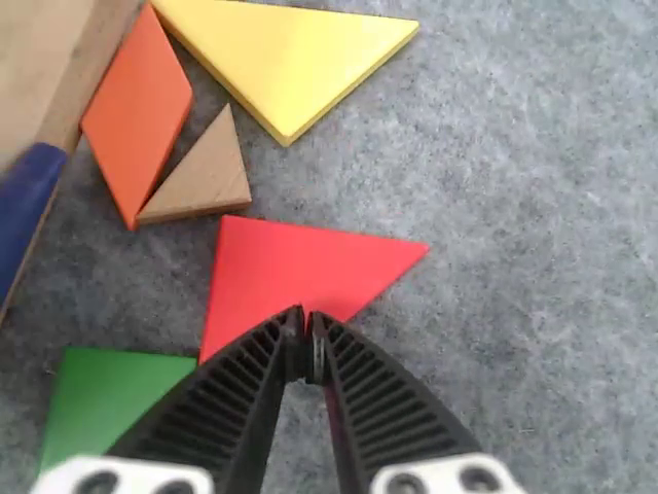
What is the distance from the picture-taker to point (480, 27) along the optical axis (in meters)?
0.188

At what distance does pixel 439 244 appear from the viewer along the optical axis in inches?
6.40

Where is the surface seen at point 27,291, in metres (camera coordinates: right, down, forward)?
(-0.087, 0.014, 0.138)

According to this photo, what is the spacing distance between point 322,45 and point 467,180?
70mm

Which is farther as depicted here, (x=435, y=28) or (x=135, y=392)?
(x=435, y=28)

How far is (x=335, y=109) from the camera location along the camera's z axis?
0.169 metres

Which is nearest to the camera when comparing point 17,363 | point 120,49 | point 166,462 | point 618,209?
point 166,462

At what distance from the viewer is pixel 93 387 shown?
0.133 meters

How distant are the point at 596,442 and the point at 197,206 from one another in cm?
15.0

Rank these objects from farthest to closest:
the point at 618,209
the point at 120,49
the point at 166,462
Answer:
the point at 618,209 > the point at 120,49 > the point at 166,462

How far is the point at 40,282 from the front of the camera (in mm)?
139

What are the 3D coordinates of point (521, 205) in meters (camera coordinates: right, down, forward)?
(0.072, -0.014, 0.171)

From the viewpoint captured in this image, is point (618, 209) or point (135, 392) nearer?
point (135, 392)

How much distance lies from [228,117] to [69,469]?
0.116 m

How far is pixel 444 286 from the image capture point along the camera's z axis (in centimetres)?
15.9

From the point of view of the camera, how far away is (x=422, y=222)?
0.536 ft

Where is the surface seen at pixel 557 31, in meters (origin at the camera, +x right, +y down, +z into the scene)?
(0.097, -0.087, 0.194)

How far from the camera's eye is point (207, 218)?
0.152 m

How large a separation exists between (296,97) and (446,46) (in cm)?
6.8

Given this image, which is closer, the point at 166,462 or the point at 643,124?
the point at 166,462

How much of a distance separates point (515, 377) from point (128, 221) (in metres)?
0.133

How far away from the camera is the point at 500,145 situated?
0.176 m

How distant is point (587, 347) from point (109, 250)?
161 millimetres
